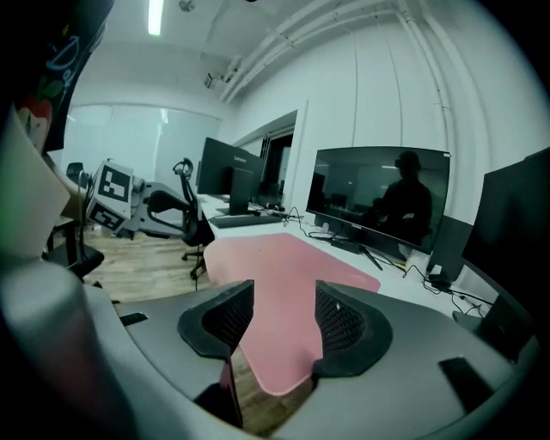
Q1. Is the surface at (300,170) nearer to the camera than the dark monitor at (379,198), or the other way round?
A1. dark monitor at (379,198)

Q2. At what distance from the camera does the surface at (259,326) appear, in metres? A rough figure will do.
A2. 0.17

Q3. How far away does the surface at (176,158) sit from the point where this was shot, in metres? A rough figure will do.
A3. 2.09

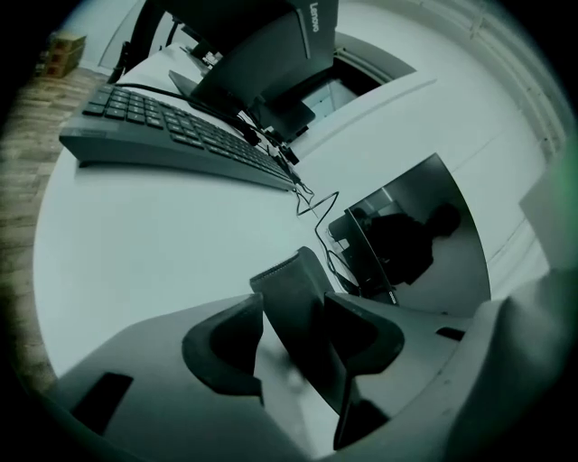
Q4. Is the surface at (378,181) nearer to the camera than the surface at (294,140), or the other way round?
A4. surface at (378,181)

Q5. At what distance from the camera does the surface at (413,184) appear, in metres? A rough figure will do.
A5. 0.31

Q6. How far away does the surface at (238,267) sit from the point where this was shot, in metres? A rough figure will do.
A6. 0.12

